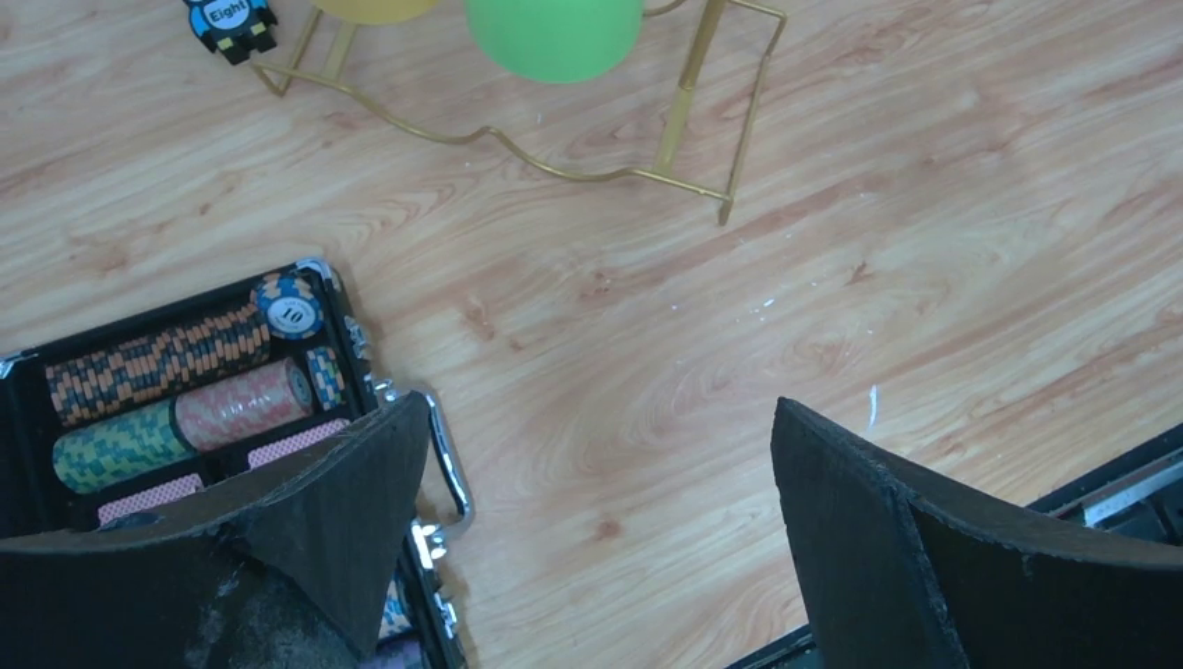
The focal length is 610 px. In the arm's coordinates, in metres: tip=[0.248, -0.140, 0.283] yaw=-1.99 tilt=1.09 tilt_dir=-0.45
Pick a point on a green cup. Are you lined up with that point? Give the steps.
Green cup: pixel (555, 41)
Where the gripper would land if it went straight down: (577, 442)
Error right in the picture ≈ -0.015 m
Error up in the picture ≈ 0.155 m
Picture right, in the arm's axes = (cos(yaw), sin(yaw)) = (cos(-1.99), sin(-1.99)) = (-0.407, -0.913)
Picture up, in the arm's axes = (-sin(yaw), cos(yaw)) = (0.913, -0.407)
Move = error right × picture right + error up × picture up = -0.015 × (-0.407, -0.913) + 0.155 × (0.913, -0.407) = (0.148, -0.049) m
Target = tip + move = (0.248, -0.140) + (0.148, -0.049) = (0.396, -0.189) m
Distance to move = √(0.148² + (-0.049)²) = 0.156 m
Lined up (within 0.02 m)? 0.156 ≥ 0.02, so no
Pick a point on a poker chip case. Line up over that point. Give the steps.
Poker chip case: pixel (186, 410)
Where the gripper would land if it went straight down: (577, 442)
Error right in the picture ≈ -0.236 m
Error up in the picture ≈ 0.014 m
Picture right, in the arm's axes = (cos(yaw), sin(yaw)) = (cos(-1.99), sin(-1.99)) = (-0.407, -0.913)
Picture up, in the arm's axes = (-sin(yaw), cos(yaw)) = (0.913, -0.407)
Move = error right × picture right + error up × picture up = -0.236 × (-0.407, -0.913) + 0.014 × (0.913, -0.407) = (0.109, 0.210) m
Target = tip + move = (0.248, -0.140) + (0.109, 0.210) = (0.357, 0.070) m
Distance to move = √(0.109² + 0.210²) = 0.237 m
Lined up already (within 0.02 m)? 0.237 ≥ 0.02, so no
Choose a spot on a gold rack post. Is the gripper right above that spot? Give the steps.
Gold rack post: pixel (289, 70)
Where the gripper would land if it went straight down: (577, 442)
Error right in the picture ≈ -0.215 m
Error up in the picture ≈ 0.264 m
Picture right, in the arm's axes = (cos(yaw), sin(yaw)) = (cos(-1.99), sin(-1.99)) = (-0.407, -0.913)
Picture up, in the arm's axes = (-sin(yaw), cos(yaw)) = (0.913, -0.407)
Move = error right × picture right + error up × picture up = -0.215 × (-0.407, -0.913) + 0.264 × (0.913, -0.407) = (0.329, 0.089) m
Target = tip + move = (0.248, -0.140) + (0.329, 0.089) = (0.577, -0.051) m
Distance to move = √(0.329² + 0.089²) = 0.341 m
Lined up (within 0.02 m)? 0.341 ≥ 0.02, so no
